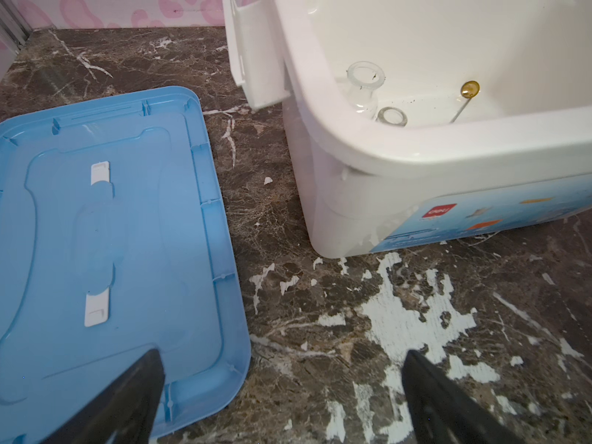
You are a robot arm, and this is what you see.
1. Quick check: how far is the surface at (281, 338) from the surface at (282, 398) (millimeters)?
40 millimeters
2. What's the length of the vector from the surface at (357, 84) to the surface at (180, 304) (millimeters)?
242 millimeters
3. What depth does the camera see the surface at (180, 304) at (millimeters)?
212 millimeters
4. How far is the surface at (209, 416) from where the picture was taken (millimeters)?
185 millimeters
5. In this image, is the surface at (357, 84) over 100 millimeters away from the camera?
Yes
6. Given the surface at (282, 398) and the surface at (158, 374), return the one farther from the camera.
The surface at (282, 398)
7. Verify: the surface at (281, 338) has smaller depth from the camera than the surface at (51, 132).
Yes
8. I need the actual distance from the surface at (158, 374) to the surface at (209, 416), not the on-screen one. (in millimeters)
130 millimeters
